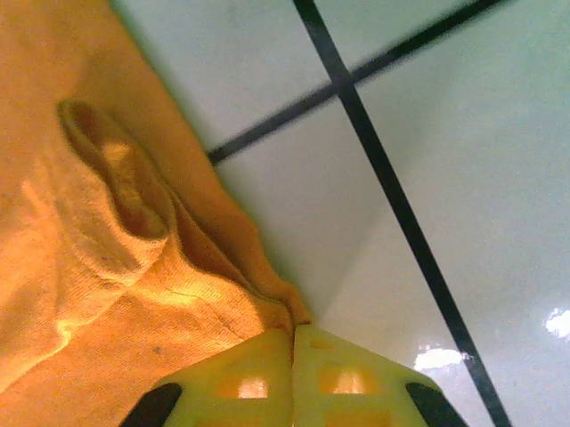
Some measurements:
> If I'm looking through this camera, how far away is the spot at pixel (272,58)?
I'd estimate 3.1 inches.
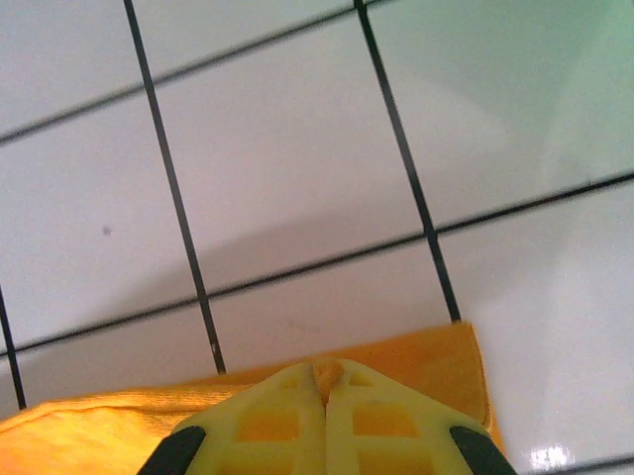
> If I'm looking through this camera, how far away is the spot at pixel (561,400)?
I'd estimate 5.8 inches.
